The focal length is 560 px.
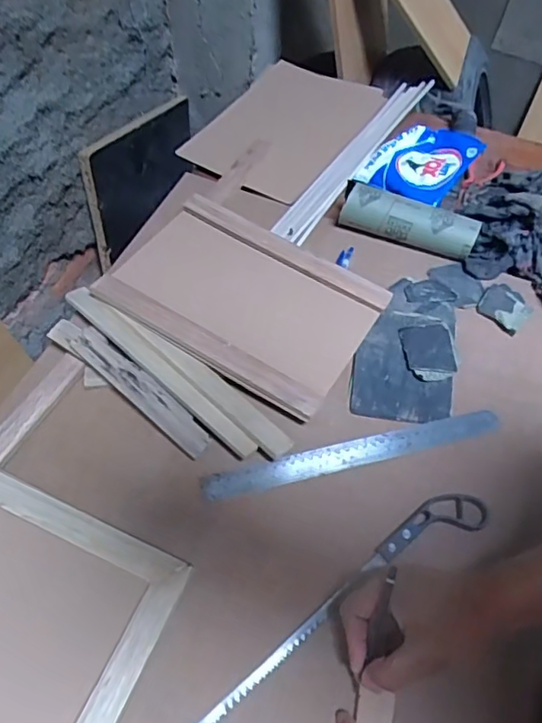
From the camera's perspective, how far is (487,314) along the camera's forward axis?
689 millimetres

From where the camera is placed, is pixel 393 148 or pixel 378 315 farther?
pixel 393 148

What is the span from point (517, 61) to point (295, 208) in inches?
43.26

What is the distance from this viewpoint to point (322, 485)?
571 millimetres

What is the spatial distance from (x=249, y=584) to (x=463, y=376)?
327 millimetres

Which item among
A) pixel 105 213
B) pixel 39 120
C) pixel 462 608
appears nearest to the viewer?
pixel 462 608

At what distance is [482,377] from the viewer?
0.640 m

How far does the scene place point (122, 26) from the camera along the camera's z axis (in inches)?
40.33

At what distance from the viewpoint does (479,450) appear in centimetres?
59.8

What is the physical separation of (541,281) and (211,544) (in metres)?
0.521

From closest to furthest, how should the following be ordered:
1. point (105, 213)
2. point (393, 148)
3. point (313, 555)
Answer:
point (313, 555) < point (393, 148) < point (105, 213)

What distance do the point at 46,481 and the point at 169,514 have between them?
132 mm

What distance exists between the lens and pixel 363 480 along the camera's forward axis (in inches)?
22.54

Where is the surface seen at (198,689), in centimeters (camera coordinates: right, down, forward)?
(-6.3, 28.5, 48.8)

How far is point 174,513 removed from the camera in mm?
565

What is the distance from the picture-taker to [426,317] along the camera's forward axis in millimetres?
681

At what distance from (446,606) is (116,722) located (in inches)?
11.04

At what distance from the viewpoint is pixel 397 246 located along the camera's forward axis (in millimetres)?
757

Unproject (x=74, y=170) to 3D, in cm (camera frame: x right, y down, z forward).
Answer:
(-37.0, -36.0, 105.5)

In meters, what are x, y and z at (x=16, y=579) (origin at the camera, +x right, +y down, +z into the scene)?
(-0.238, 0.204, 0.523)

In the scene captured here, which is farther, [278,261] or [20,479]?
[278,261]

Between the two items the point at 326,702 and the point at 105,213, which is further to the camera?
the point at 105,213

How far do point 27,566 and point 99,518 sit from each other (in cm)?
7.6
